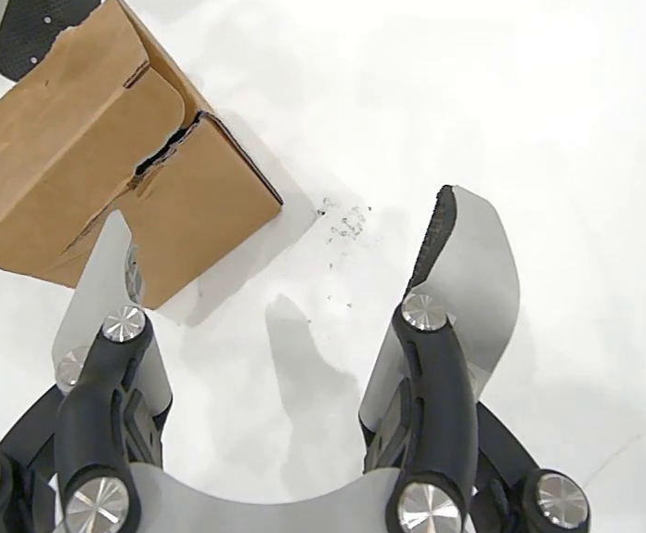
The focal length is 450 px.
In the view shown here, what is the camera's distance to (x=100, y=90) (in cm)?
12.6

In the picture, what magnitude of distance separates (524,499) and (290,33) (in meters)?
0.23

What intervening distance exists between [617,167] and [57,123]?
0.662 ft

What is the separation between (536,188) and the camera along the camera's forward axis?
179mm

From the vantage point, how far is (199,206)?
0.17 metres

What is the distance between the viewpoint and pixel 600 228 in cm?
17.1

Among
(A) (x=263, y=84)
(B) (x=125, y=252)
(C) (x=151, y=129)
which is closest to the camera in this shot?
(B) (x=125, y=252)

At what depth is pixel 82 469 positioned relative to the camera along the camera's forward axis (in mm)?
65

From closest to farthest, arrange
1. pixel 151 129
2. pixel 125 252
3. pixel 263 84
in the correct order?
pixel 125 252 < pixel 151 129 < pixel 263 84

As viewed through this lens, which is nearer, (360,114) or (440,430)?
(440,430)

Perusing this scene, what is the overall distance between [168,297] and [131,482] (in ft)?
0.50

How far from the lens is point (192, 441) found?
0.19 m

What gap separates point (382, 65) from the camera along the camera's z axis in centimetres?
20.9

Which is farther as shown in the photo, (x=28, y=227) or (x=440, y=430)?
(x=28, y=227)

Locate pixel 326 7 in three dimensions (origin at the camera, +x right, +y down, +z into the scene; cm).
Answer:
(-0.1, -13.5, 22.4)

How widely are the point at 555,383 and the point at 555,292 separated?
3.1 cm

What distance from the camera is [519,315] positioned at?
6.74 inches

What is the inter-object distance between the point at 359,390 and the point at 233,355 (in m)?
0.06

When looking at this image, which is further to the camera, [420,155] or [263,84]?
[263,84]

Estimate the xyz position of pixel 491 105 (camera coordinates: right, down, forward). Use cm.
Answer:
(7.0, -6.7, 19.1)

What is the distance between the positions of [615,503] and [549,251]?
0.08 meters

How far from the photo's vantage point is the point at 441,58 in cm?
20.2

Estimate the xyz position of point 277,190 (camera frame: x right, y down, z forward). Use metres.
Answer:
(-0.025, -0.032, 0.202)
